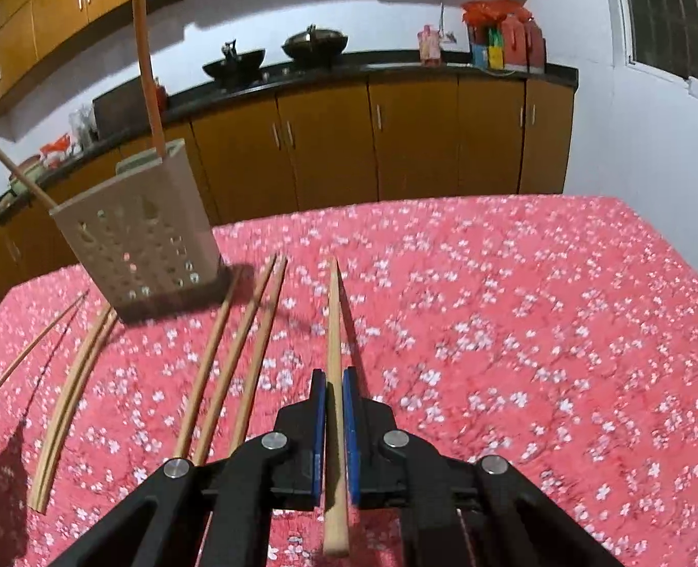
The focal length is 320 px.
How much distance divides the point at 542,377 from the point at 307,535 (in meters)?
0.176

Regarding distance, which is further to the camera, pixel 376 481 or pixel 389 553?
pixel 389 553

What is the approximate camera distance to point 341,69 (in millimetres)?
1166

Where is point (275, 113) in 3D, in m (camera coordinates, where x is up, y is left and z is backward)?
(0.695, 0.290, -1.138)

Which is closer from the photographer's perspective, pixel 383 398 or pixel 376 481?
pixel 376 481

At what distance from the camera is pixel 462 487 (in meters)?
0.063

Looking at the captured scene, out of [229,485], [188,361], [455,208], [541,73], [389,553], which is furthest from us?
[541,73]

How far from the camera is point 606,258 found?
274 mm

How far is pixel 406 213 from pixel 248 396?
0.883ft

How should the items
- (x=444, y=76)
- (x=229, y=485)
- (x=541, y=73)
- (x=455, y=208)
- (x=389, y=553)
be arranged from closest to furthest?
(x=229, y=485) < (x=389, y=553) < (x=455, y=208) < (x=444, y=76) < (x=541, y=73)

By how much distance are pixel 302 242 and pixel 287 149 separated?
106.7 cm

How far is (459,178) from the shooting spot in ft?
4.703

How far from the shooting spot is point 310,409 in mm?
92

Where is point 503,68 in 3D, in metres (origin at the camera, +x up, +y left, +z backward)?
(1.192, -0.858, -1.295)

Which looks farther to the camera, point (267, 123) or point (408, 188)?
point (408, 188)

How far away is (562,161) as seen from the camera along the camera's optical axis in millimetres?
1401

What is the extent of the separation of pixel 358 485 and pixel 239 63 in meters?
1.542

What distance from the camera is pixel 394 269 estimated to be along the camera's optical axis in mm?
285

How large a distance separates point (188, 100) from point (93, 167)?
0.668m

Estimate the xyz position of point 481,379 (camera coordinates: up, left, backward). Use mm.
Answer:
(-61, -87, -189)

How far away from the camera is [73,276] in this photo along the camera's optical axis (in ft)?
1.176

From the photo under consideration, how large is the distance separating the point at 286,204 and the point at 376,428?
1415mm

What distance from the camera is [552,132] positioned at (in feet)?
4.231
